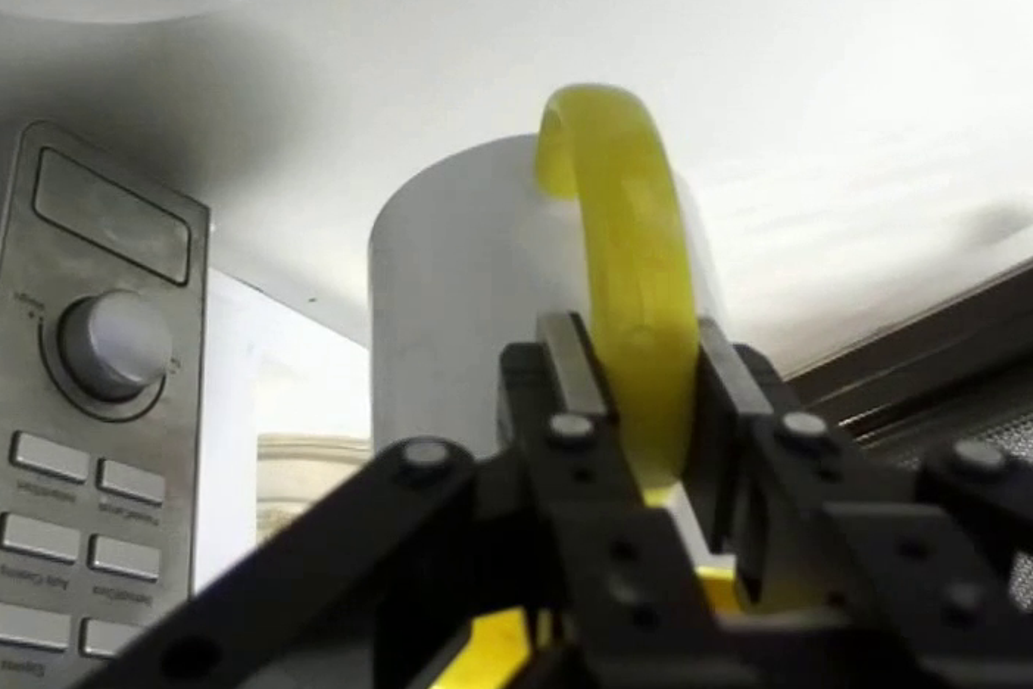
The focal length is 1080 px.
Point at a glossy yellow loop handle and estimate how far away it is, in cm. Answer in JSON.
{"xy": [604, 170], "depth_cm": 16.9}
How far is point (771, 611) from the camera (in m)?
0.127
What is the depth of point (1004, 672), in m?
0.085
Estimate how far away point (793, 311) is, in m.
0.519
